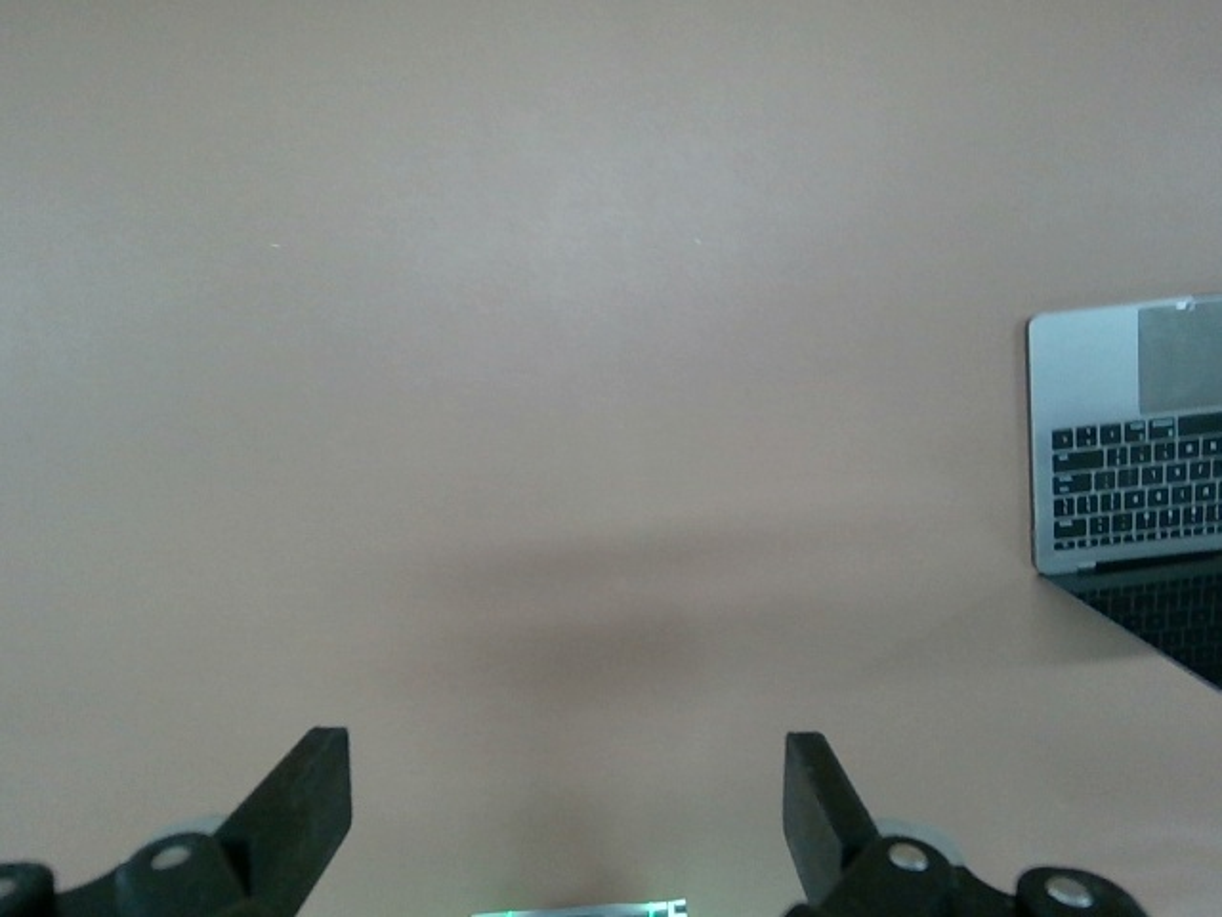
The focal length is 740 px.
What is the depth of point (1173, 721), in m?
0.625
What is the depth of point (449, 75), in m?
0.554
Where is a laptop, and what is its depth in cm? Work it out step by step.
Position in the image: (1121, 377)
Edge pixels: (1124, 304), (1124, 625)
Span in the image = 625 - 304 = 321 px
Physical span: about 24.7 cm
Depth = focal length * physical span / span in the image = 740 * 24.7 / 321 = 56.9 cm
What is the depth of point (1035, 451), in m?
0.588
